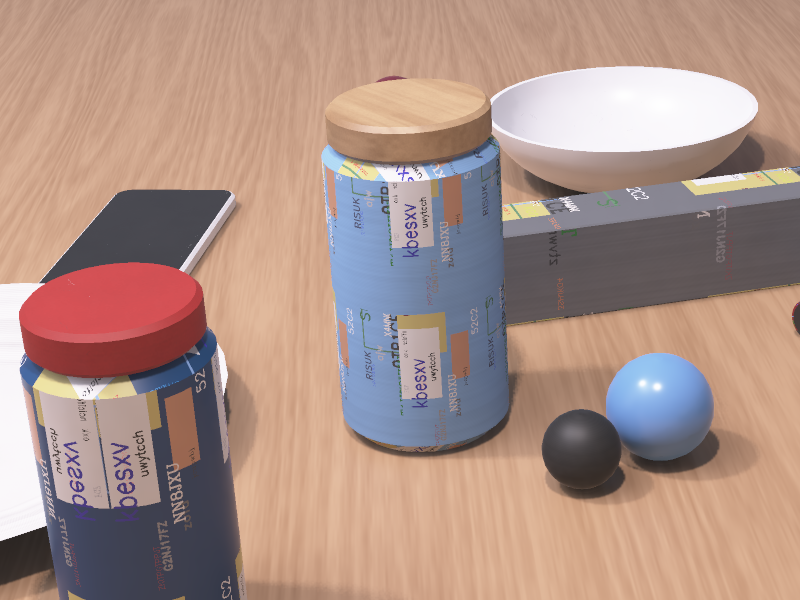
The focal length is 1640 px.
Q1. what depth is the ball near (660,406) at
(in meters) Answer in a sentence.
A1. The camera sees the ball near (660,406) at a depth of 0.634 meters.

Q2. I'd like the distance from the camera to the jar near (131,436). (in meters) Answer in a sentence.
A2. The jar near (131,436) sits 0.508 meters from the camera.

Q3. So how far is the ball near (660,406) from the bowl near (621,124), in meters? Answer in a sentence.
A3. The bowl near (621,124) lies at a distance from the ball near (660,406) of about 0.396 meters.

